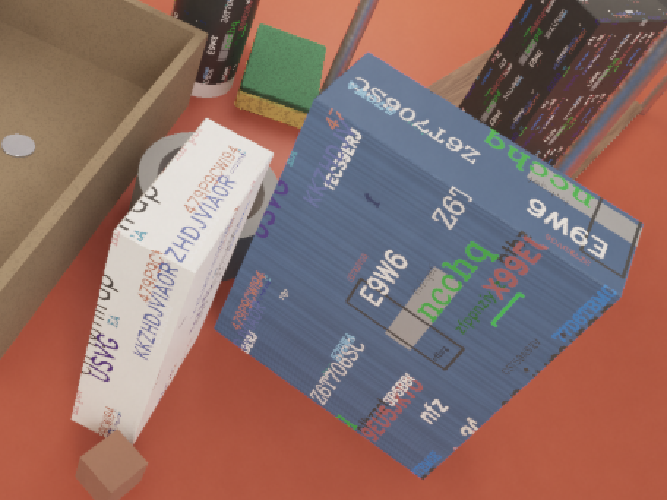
Which one is farther, camera-wise: point (601, 282) or the coin seen at (18, 145)?
Answer:
The coin seen at (18, 145).
Can you tell if the sponge seen at (281, 76) is more than 40 inches away from the camera? Yes or no?
Answer:
No.
Need to know the nearer one: the box seen at (166, 277) or the block seen at (110, 470).
Answer:
The box.
Is point (569, 152) farther from the camera than point (145, 350), or is it the other way around?
Answer:
Point (569, 152).
Given 42 inches, is point (487, 430) nearer the camera than that? Yes or no?
Answer:
Yes.
Please report the distance between the lens and point (135, 103).
Answer:
23.8 inches.
Length of the straight line joining the block seen at (110, 470) and point (569, 152)?
Answer:
12.6 inches.
Can you tell how far point (13, 107) is from the camera?
Answer:
21.8 inches.
